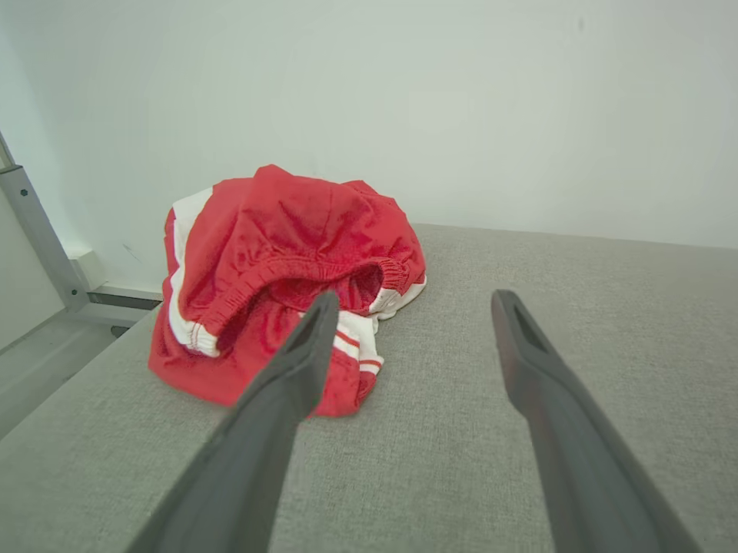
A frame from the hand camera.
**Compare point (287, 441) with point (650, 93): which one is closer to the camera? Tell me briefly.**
Closer: point (287, 441)

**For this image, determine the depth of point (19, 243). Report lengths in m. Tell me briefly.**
0.757m or so.

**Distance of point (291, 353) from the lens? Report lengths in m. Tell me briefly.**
Roughly 0.088m.

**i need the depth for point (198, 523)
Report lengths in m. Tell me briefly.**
Somewhere near 0.054m.

